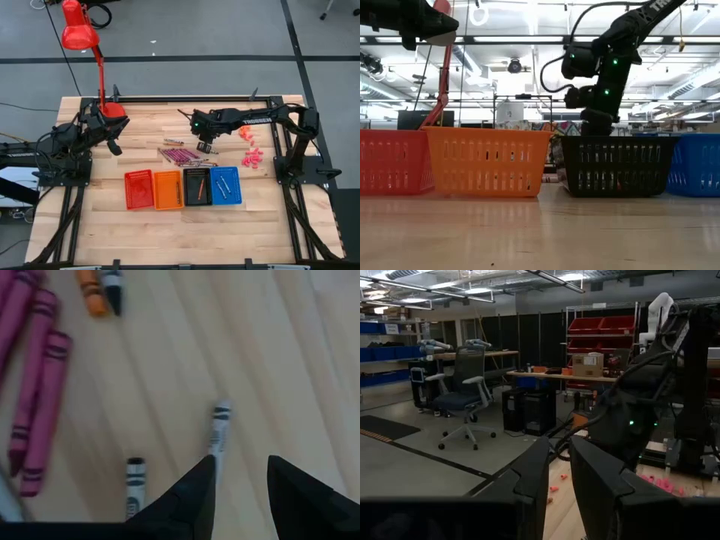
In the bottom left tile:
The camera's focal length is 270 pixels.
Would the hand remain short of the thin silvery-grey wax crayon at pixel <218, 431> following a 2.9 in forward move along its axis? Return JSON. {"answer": false}
